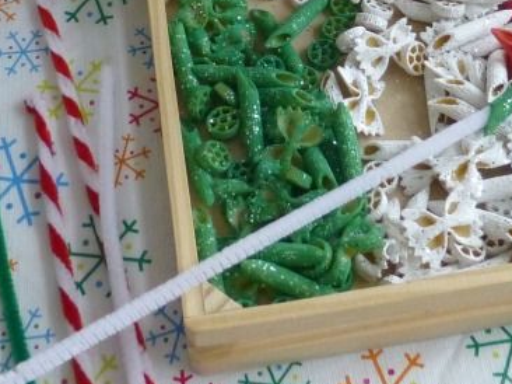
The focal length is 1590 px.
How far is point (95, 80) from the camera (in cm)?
82.0
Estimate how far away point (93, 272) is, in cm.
74.8
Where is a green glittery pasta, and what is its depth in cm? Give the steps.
Position in the image: (281, 279)
Edge pixels: (239, 265), (328, 293)
Apparent size = √((328 - 239)² + (293 - 265)²) = 93 px
True size ≈ 4.2 cm
Depth = focal length × true size / apparent size = 1590 × 4.2 / 93 = 71.8 cm
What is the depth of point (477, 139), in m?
0.781
